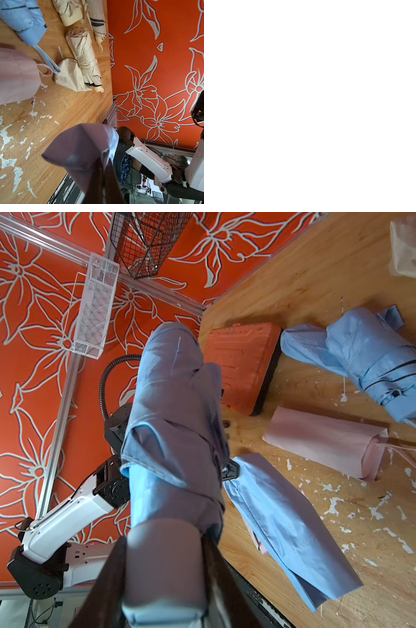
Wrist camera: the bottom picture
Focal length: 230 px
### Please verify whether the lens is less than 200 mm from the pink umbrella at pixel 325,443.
Nope

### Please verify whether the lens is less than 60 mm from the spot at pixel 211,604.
Nope

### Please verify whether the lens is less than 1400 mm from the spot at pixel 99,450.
Yep

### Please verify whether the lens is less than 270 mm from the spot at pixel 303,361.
Nope

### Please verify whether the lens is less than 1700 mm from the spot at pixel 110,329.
Yep

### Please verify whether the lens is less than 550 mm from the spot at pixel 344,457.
Yep

